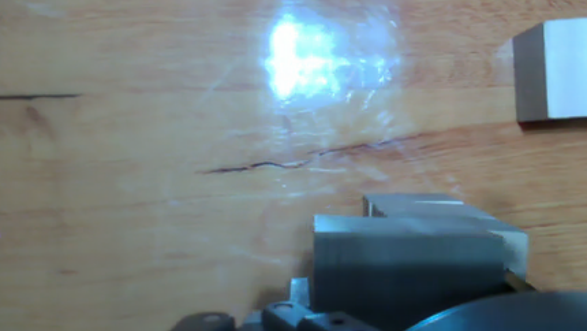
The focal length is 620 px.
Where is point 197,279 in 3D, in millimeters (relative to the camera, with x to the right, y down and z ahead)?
(-50, 59, 325)

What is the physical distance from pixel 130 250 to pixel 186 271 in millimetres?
31

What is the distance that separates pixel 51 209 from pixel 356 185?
6.29 inches

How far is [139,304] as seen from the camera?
12.78 inches

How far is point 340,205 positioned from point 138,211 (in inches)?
4.15

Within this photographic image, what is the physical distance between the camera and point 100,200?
0.32m

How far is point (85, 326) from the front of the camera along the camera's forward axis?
32.5 cm

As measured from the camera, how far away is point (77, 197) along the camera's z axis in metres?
0.32

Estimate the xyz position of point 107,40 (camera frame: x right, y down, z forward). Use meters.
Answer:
(-0.097, -0.065, 0.320)

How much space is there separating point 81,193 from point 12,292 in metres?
0.06

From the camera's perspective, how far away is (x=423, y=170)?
32.2cm

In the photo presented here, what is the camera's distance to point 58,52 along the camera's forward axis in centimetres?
32.0

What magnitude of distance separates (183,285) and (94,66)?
12.3 cm

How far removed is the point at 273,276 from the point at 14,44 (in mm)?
181

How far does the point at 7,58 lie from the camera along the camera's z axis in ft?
1.05

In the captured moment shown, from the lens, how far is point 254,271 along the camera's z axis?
325 mm

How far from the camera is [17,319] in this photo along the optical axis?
12.81 inches

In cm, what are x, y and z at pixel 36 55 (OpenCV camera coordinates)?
(-13.4, -5.7, 32.0)
